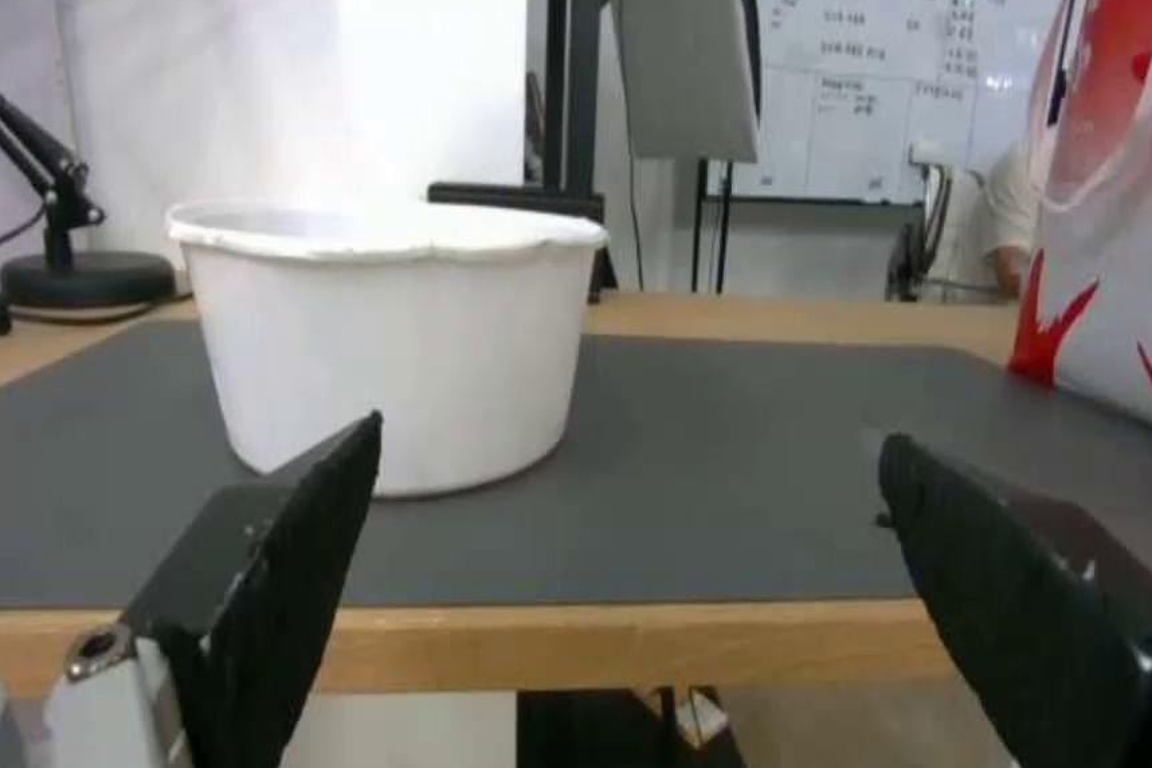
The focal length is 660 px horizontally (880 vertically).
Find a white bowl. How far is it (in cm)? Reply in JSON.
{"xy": [433, 316], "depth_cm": 28.5}
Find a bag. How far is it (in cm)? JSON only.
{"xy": [1123, 302], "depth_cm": 45.7}
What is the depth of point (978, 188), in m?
2.259
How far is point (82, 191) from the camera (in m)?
0.648
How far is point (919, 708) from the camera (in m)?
1.525
